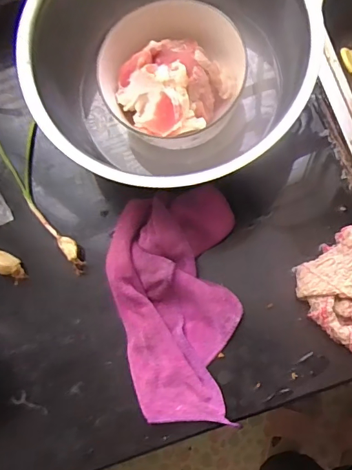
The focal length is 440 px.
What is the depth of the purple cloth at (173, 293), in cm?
43.1
